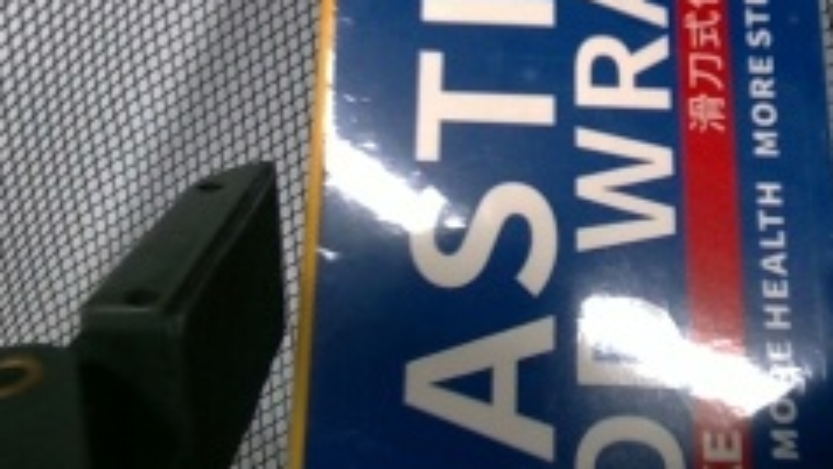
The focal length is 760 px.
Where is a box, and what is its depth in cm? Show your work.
Position in the image: (575, 400)
Edges: (316, 157), (831, 157)
Apparent size = 831 - 316 = 515 px
Physical size: about 4.7 cm
Distance = focal length * physical size / apparent size = 760 * 4.7 / 515 = 6.9 cm
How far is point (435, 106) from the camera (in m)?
0.068
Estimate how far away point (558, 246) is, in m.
0.075
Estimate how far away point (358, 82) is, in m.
0.065
